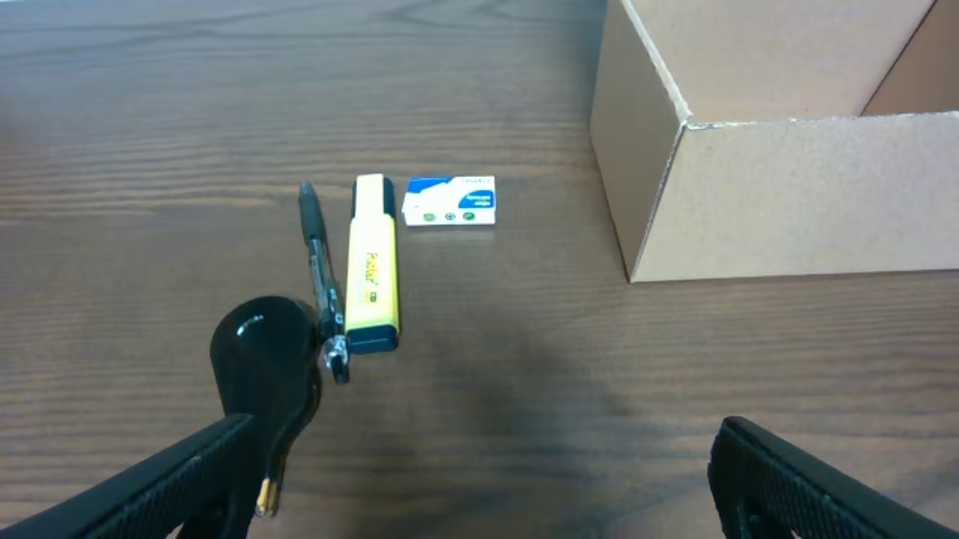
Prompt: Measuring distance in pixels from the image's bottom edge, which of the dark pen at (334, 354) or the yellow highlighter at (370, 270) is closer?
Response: The dark pen

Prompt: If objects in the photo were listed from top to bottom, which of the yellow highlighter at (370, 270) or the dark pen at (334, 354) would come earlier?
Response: The yellow highlighter

